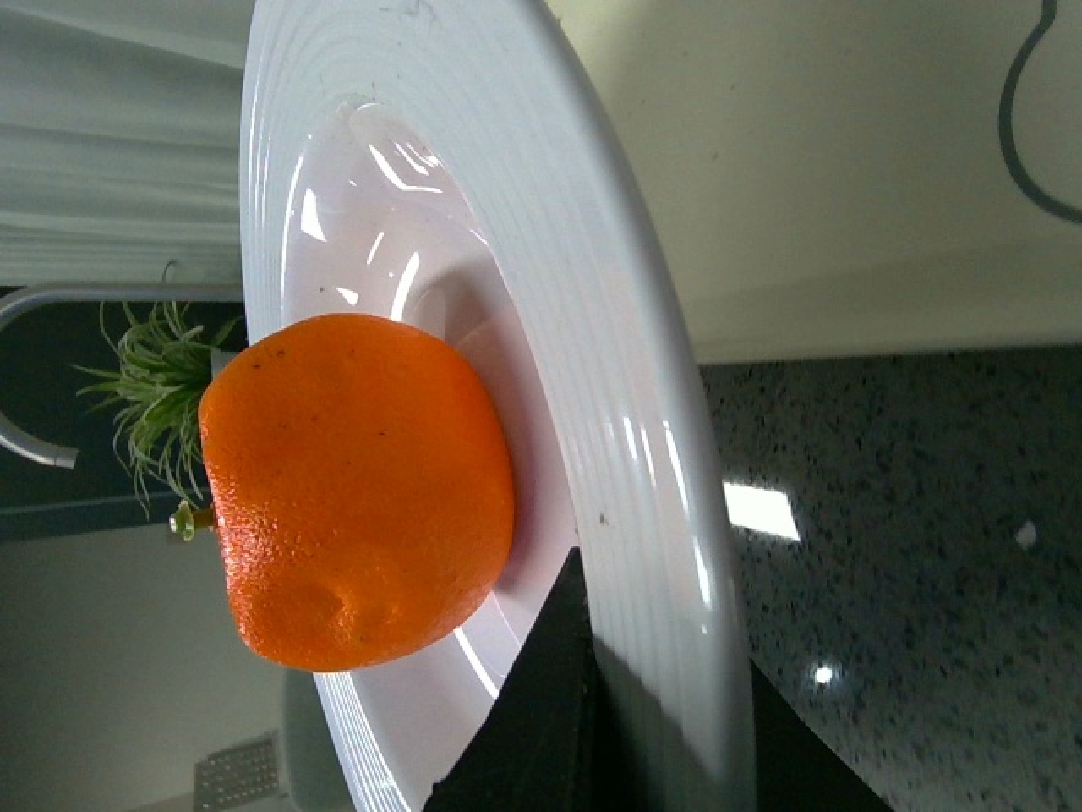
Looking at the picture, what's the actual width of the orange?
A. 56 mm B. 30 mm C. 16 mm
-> A
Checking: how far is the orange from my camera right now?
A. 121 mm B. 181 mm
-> A
